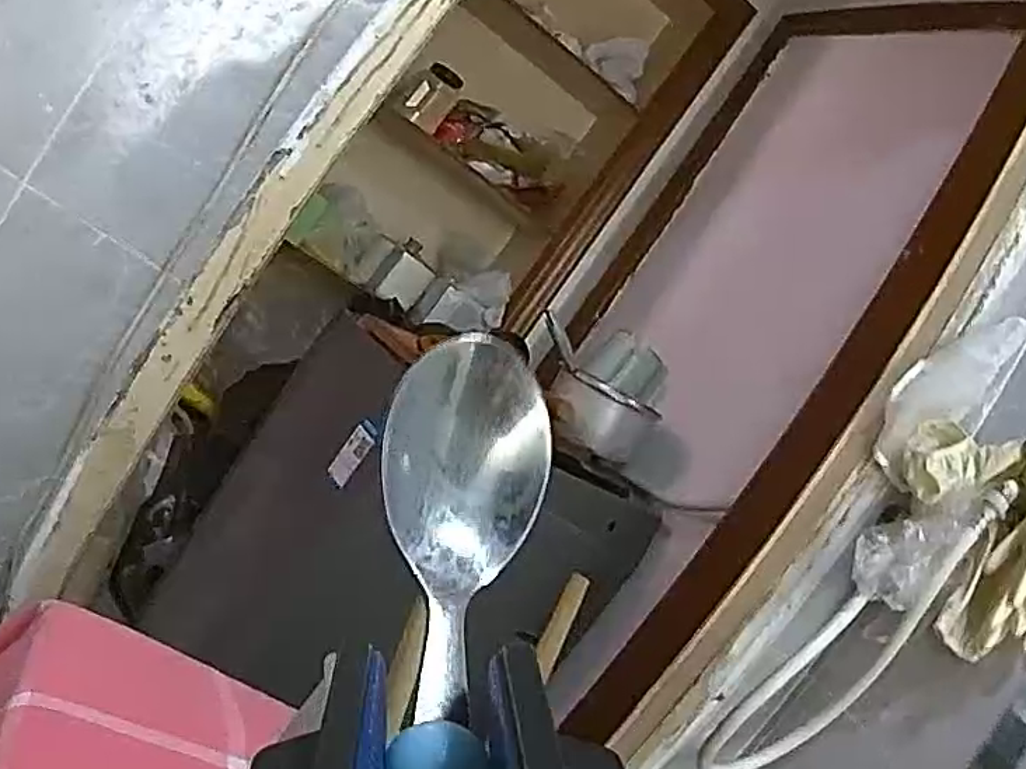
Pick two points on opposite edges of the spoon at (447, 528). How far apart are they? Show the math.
True span ≈ 2.3 cm
Endpoints: (391, 532), (532, 523)
Span in the image = √((532 − 391)² + (532 − 523)²) = 141 px
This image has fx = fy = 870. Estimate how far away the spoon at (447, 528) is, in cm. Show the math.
Distance = focal length × true span ÷ span in the image = 870 × 2.3 ÷ 141 = 14.2 cm
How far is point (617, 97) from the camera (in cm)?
200.2
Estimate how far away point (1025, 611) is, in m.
0.725
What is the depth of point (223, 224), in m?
0.654
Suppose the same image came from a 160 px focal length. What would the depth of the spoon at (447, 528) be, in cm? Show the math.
Distance = focal length × true span ÷ span in the image = 160 × 2.3 ÷ 141 = 2.6 cm
